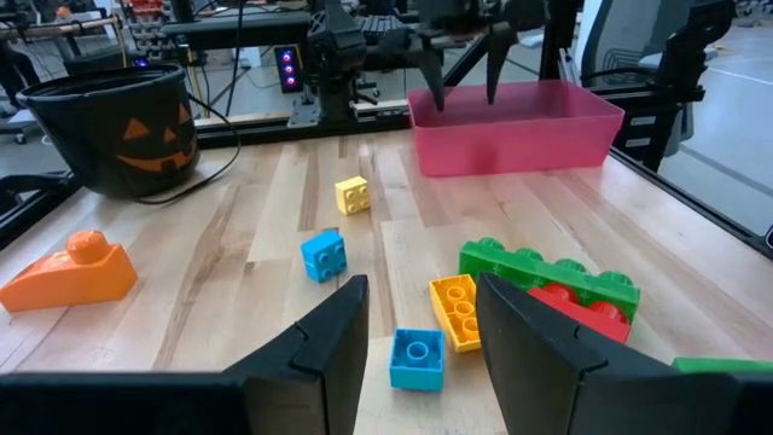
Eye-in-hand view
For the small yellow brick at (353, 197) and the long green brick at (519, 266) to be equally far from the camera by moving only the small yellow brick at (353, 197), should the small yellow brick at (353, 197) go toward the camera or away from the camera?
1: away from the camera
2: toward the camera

2

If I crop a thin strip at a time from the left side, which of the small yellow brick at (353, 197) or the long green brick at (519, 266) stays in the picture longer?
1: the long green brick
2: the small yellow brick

1

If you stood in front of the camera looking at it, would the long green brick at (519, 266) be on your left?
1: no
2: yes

2

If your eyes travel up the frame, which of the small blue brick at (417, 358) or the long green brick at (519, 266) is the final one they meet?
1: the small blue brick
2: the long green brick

2

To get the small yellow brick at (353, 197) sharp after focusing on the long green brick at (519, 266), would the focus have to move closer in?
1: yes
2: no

2

